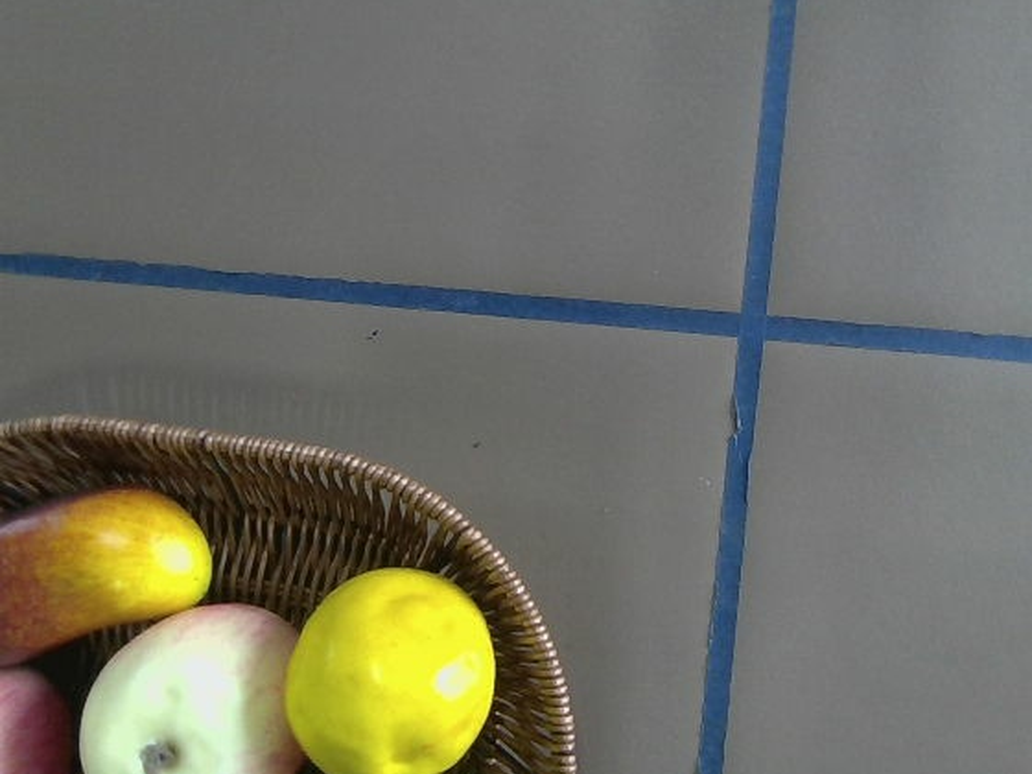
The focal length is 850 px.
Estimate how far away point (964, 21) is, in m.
0.342
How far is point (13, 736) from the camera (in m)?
0.313
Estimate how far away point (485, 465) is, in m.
0.357
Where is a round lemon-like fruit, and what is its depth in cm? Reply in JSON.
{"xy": [391, 671], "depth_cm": 28.5}
